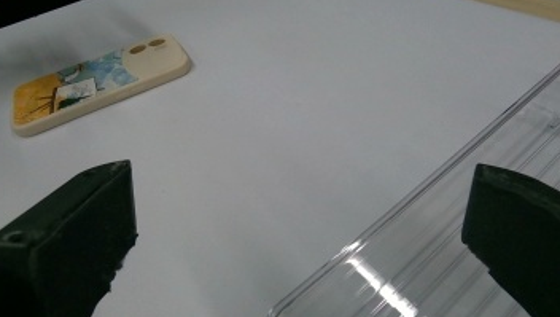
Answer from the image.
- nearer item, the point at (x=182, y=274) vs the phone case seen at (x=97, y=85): point at (x=182, y=274)
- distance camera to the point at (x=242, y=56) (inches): 13.5
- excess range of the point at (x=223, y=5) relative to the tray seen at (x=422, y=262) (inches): 9.3
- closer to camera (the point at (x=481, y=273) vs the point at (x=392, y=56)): point at (x=481, y=273)
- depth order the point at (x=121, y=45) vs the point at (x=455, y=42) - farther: point at (x=121, y=45)
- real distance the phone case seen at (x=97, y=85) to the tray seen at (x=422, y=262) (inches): 12.2
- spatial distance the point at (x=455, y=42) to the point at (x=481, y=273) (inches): 8.7
